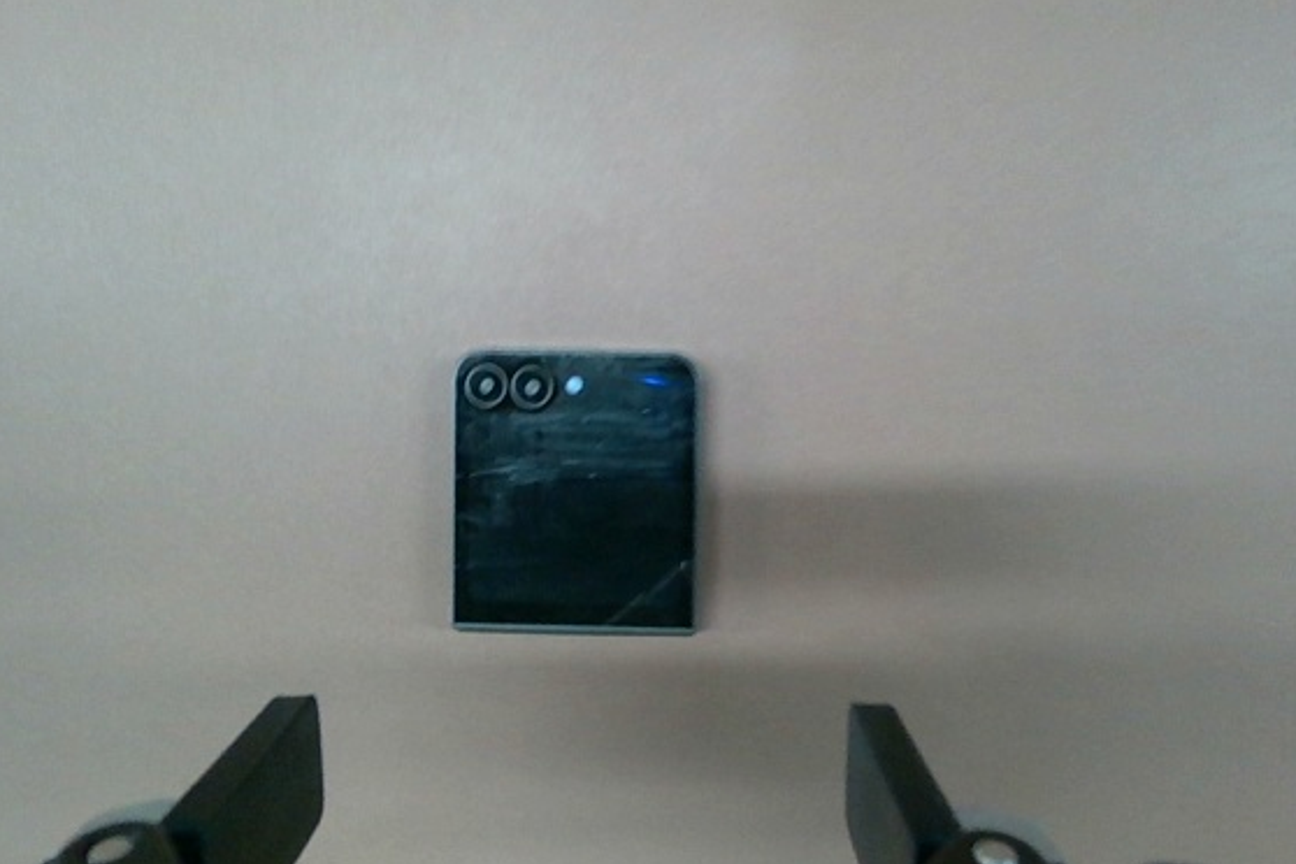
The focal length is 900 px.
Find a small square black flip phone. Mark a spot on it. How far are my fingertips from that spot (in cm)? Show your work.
Where the fingertips would meet: pixel (592, 725), depth ≈ 16.4 cm
Small square black flip phone: pixel (574, 493), depth ≈ 26.5 cm
Ahead = object depth - fingertip depth = 26.5 - 16.4 = 10.1 cm
Right of the fingertips ≈ -1.2 cm
Down from the fingertips ≈ -3.2 cm
Distance = √(ahead² + right² + down²) = √(10.1² + (-1.2)² + (-3.2)²) = 10.7 cm
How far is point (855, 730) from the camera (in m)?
0.141
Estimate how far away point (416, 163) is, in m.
0.269
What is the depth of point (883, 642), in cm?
27.4
